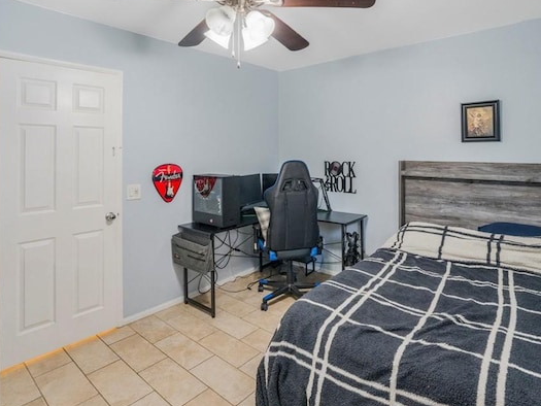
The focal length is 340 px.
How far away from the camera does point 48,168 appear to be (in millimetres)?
2342

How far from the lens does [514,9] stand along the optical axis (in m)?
2.34

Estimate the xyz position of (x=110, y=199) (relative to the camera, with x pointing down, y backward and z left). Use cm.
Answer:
(-3, -267, 123)

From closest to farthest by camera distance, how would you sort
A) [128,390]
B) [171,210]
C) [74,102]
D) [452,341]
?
[452,341]
[128,390]
[74,102]
[171,210]

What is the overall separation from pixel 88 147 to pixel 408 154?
2.67m

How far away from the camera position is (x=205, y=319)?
287 centimetres

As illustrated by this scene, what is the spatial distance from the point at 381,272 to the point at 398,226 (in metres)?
1.26

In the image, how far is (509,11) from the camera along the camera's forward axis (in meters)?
2.37

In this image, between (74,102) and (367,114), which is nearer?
(74,102)

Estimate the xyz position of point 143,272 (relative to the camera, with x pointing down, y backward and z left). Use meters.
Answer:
(0.59, -2.92, 1.07)

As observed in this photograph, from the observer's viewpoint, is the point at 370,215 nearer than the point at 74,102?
No

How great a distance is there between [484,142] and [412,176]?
61 cm

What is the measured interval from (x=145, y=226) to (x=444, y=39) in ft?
9.71

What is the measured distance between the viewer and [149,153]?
2.89 metres

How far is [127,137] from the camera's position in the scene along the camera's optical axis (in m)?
2.73

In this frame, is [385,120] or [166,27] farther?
[385,120]

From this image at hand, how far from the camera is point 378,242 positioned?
11.1ft

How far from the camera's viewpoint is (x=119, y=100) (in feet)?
8.72

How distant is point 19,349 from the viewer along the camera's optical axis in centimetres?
227

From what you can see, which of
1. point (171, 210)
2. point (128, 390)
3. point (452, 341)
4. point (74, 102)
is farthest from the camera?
point (171, 210)

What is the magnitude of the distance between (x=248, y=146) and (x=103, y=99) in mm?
1574

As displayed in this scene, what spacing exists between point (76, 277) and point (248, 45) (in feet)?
6.62

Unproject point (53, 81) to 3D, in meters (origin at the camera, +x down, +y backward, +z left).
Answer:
(-0.81, -2.33, 1.45)
